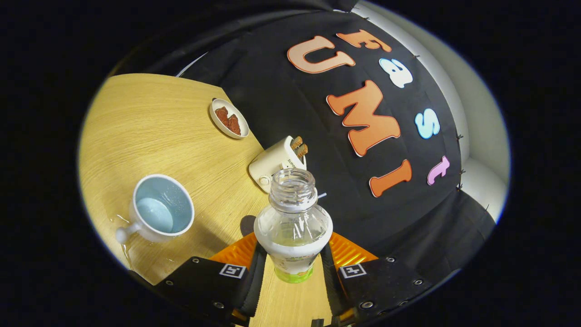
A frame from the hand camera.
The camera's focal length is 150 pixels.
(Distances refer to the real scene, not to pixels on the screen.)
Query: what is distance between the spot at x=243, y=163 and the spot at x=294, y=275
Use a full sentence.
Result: The spot at x=243, y=163 and the spot at x=294, y=275 are 0.389 metres apart.
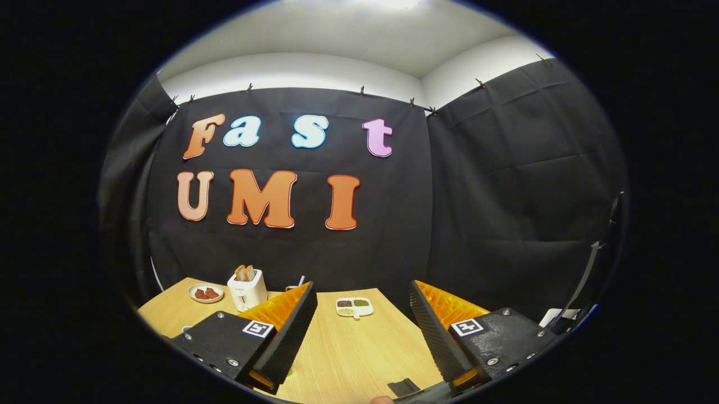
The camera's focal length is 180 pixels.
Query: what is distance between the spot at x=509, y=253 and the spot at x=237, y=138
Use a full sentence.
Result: The spot at x=509, y=253 and the spot at x=237, y=138 are 1.387 metres apart.
